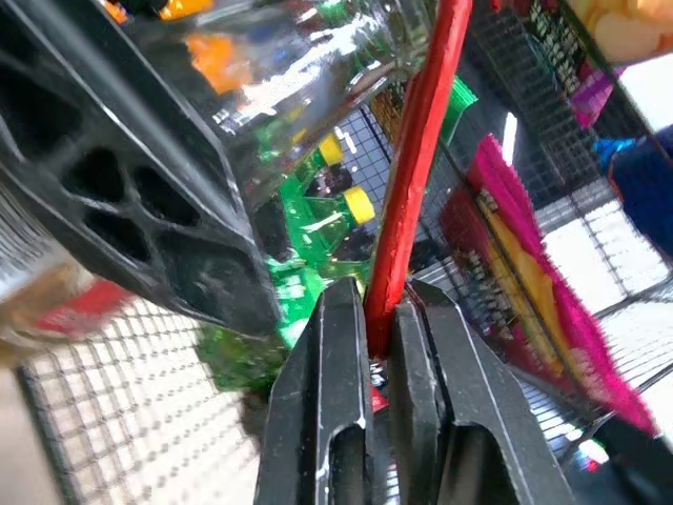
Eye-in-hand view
- What's the distance to the surface at (584, 403) from the camera position? Use cm. No need to be exact.
- 21 cm
- Please estimate how far the surface at (584, 403) lies from the red bottle opener at (414, 179). Use cm. No need to be exact.
- 20 cm
- Please identify which of the red bottle opener at (414, 179) and the surface at (87, 403) is nearest the camera.
- the red bottle opener at (414, 179)
- closer one? the surface at (386, 254) / the surface at (259, 390)
- the surface at (386, 254)
- Can you estimate how far the surface at (87, 403) is from the surface at (189, 233)? Use cm. No need to be exact.
- 16 cm
